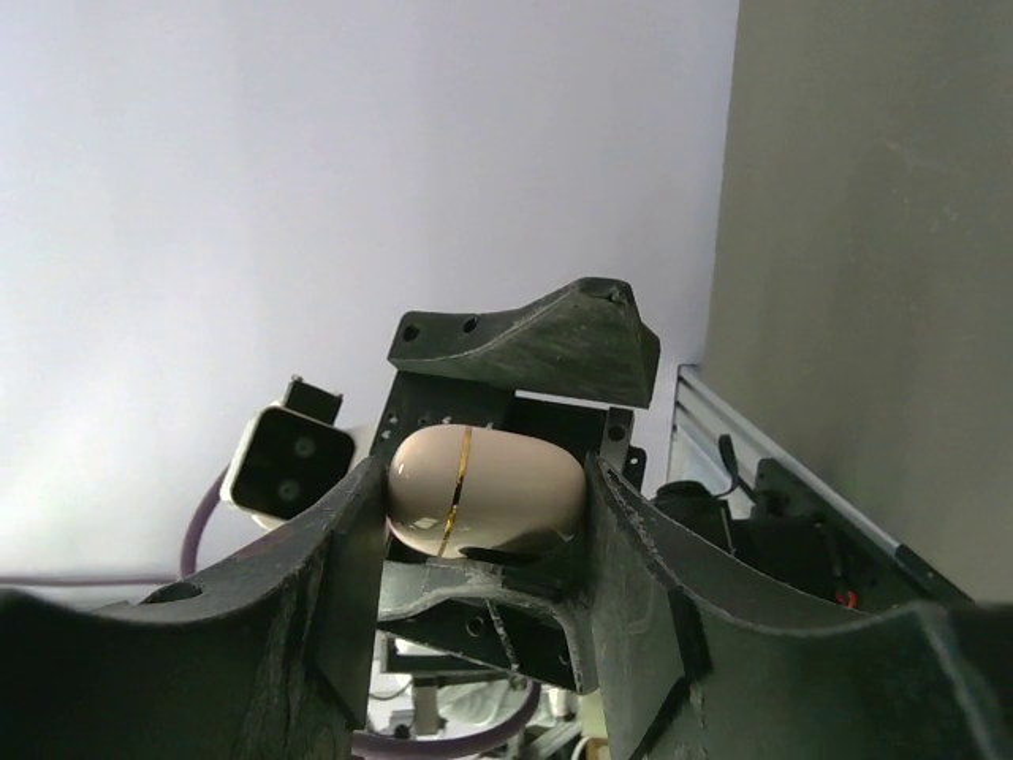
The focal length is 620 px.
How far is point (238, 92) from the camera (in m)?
0.569
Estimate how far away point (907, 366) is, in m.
0.350
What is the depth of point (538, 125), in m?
0.601
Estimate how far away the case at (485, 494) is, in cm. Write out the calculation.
Real size ≈ 2.7 cm
Edges: (485, 428), (485, 548)
Size in pixels = 548 − 428 = 120 px
Distance from the camera = focal length × real size ÷ size in pixels = 620 × 2.7 ÷ 120 = 13.9 cm
